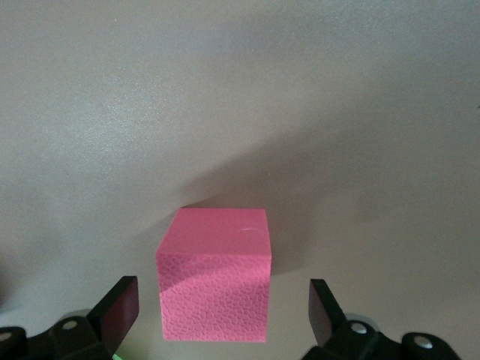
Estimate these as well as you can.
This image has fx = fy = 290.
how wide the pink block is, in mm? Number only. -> 59
